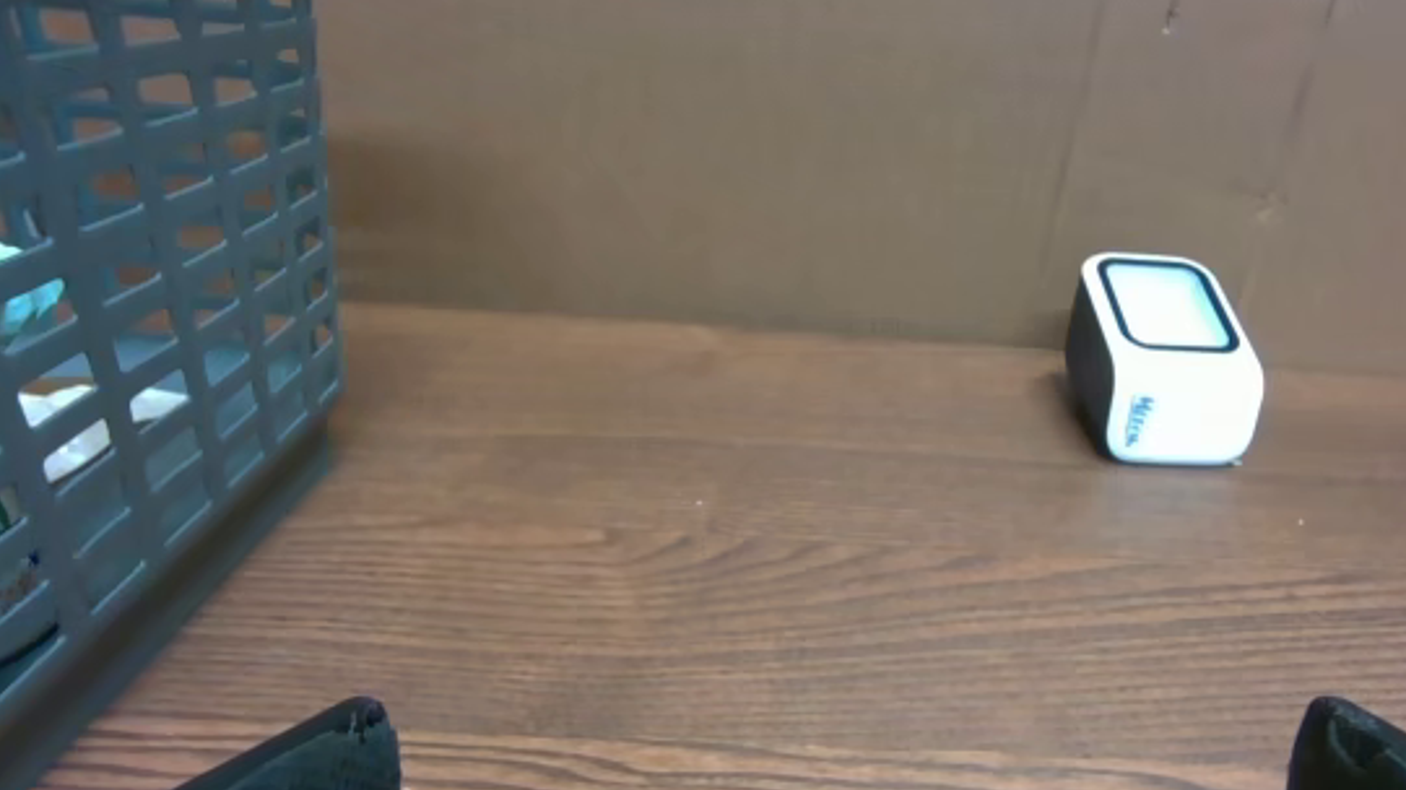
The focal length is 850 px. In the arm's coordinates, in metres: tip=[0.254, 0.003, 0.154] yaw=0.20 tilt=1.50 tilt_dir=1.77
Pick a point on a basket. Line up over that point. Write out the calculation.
Basket: at (175, 287)
Going straight down, the gripper lands: below the image
Offset right in the image ≈ -0.215 m
Offset up in the image ≈ 0.199 m
Image right, in the arm's axes = (cos(yaw), sin(yaw)) = (cos(0.20), sin(0.20)) = (0.980, 0.199)
Image up, in the arm's axes = (-sin(yaw), cos(yaw)) = (-0.199, 0.980)
Move = offset right × image right + offset up × image up = -0.215 × (0.980, 0.199) + 0.199 × (-0.199, 0.980) = (-0.250, 0.152) m
Goal = tip + move = (0.254, 0.003) + (-0.250, 0.152) = (0.004, 0.155) m
Length of the move = √((-0.250)² + 0.152²) = 0.293 m
Lined up to begin with (within 0.02 m)? 0.293 ≥ 0.02, so no
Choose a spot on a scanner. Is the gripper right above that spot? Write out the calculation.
Scanner: at (1170, 359)
Going straight down, the gripper lands: below the image
Offset right in the image ≈ 0.198 m
Offset up in the image ≈ 0.365 m
Image right, in the arm's axes = (cos(yaw), sin(yaw)) = (cos(0.20), sin(0.20)) = (0.980, 0.199)
Image up, in the arm's axes = (-sin(yaw), cos(yaw)) = (-0.199, 0.980)
Move = offset right × image right + offset up × image up = 0.198 × (0.980, 0.199) + 0.365 × (-0.199, 0.980) = (0.121, 0.397) m
Goal = tip + move = (0.254, 0.003) + (0.121, 0.397) = (0.375, 0.400) m
Length of the move = √(0.121² + 0.397²) = 0.415 m
Lined up (within 0.02 m)? 0.415 ≥ 0.02, so no
